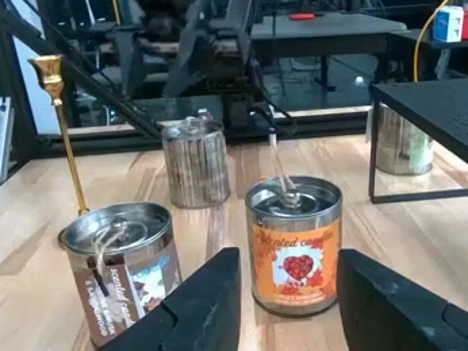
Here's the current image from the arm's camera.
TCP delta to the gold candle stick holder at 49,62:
Left: 20.2 cm, up: 2.6 cm, forward: 32.7 cm
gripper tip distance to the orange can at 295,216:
20.4 cm
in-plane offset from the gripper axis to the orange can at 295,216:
Right: 1.9 cm, down: 7.1 cm
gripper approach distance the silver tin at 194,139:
40.5 cm
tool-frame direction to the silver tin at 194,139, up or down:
Down
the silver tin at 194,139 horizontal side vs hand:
Left
